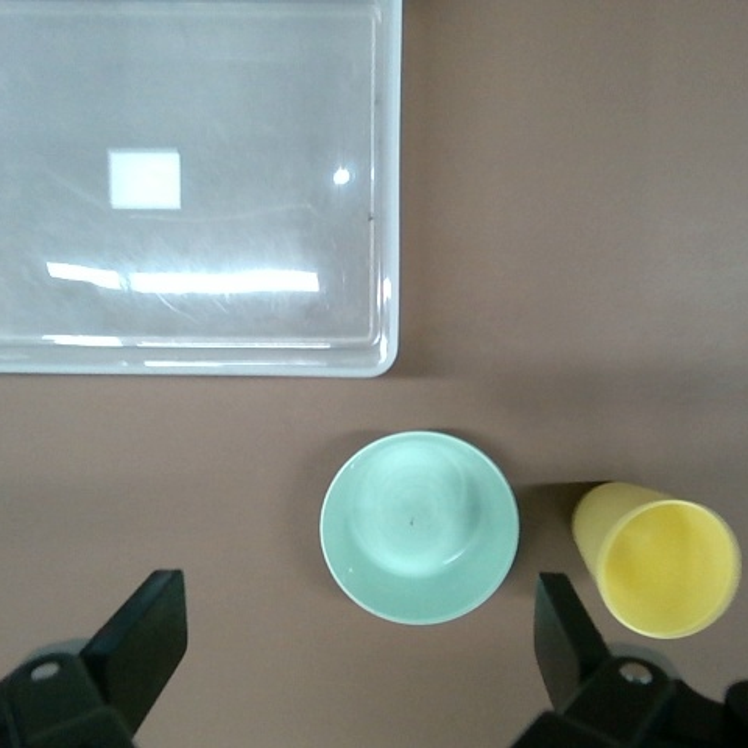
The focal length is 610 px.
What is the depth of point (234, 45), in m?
0.379
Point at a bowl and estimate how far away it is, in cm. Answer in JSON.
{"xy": [418, 515], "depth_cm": 39.7}
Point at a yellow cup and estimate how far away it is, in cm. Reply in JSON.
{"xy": [661, 553], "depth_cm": 37.9}
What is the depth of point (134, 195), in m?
0.385
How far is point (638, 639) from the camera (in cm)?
40.7
